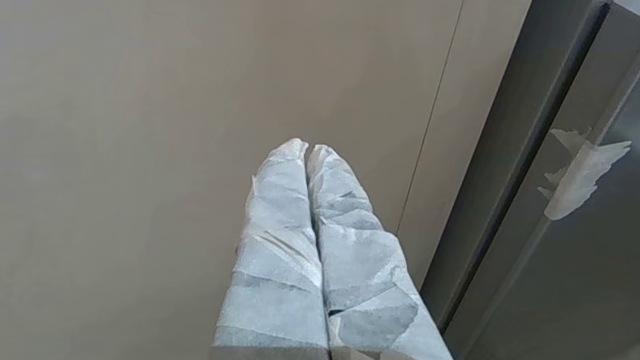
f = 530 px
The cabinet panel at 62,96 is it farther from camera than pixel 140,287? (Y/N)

N

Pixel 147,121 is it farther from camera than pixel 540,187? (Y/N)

N

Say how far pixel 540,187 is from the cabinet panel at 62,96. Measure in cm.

I get 42.7 centimeters.

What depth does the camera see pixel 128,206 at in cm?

The camera is 39.0 centimeters from pixel 128,206.

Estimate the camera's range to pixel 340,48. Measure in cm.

The camera is 38.2 centimeters from pixel 340,48.

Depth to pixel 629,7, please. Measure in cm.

41.0 centimeters or so.

